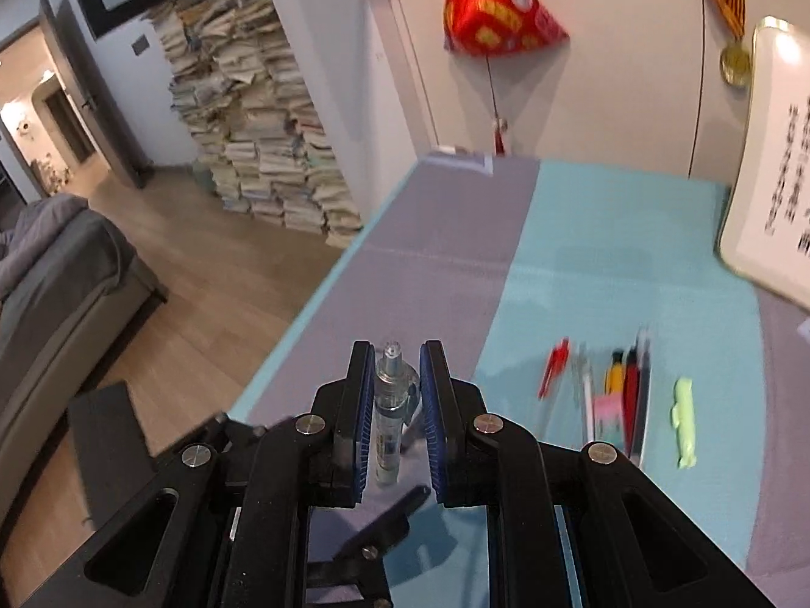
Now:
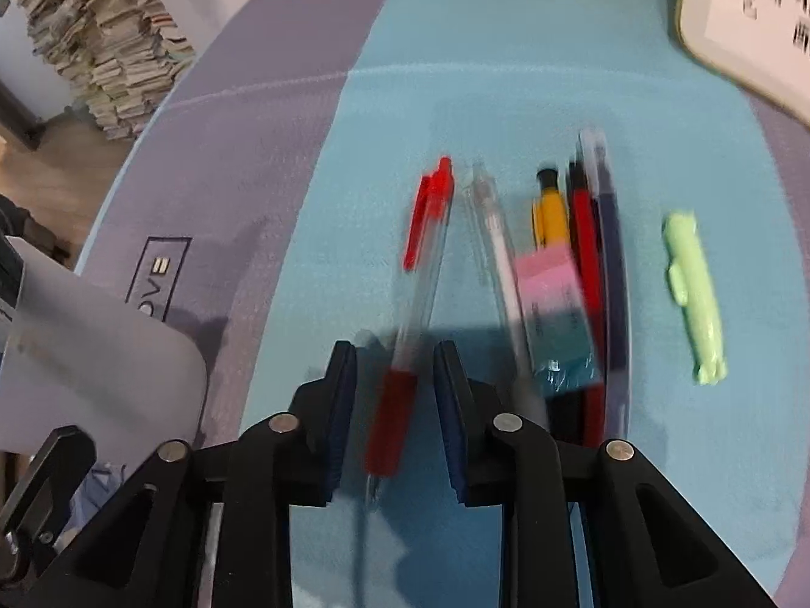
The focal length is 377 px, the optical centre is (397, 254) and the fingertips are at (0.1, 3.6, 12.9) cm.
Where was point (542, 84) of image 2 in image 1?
[625, 294]
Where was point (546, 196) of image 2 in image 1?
[615, 367]
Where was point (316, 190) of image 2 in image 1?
[487, 351]
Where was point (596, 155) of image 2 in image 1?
[644, 346]
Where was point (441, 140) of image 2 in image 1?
[563, 325]
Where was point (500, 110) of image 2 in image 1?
[598, 311]
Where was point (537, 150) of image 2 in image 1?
[615, 339]
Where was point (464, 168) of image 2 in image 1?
[575, 346]
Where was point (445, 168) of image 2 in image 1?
[565, 345]
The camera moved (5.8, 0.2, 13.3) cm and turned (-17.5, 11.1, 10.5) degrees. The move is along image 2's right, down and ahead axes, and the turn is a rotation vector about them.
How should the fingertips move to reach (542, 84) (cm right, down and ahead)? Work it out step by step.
Same point in image 1: (625, 294)
Lens distortion: too large to triangulate
Depth ≈ 17.1 cm
Right of the camera ≈ 7.6 cm
Down from the camera ≈ -8.9 cm
From the fingertips = (right, down, depth) - fingertips = (7.6, -8.9, 17.1) - (0.1, 3.6, 12.9) = (7.5, -12.5, 4.2) cm
Would the fingertips close on that exact spot? no
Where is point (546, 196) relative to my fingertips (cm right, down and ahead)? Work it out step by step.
Same point in image 1: (615, 367)
Lens distortion: too large to triangulate
Depth ≈ 13.8 cm
Right of the camera ≈ 5.8 cm
Down from the camera ≈ -2.3 cm
From the fingertips = (right, down, depth) - fingertips = (5.8, -2.3, 13.8) - (0.1, 3.6, 12.9) = (5.7, -5.9, 0.9) cm
Would the fingertips close on that exact spot? no
